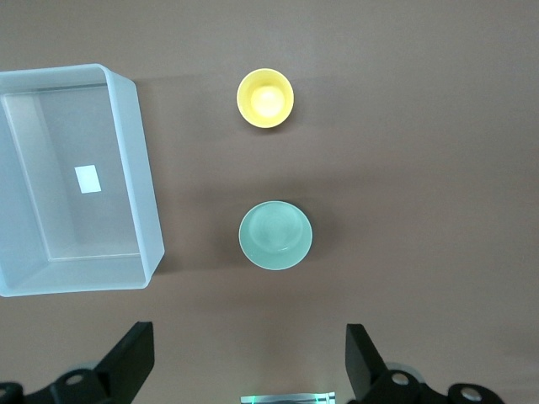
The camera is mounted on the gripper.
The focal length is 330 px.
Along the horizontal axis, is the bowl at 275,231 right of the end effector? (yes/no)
yes

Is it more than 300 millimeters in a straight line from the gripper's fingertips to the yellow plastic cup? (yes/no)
yes

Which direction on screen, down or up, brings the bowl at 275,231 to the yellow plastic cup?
up

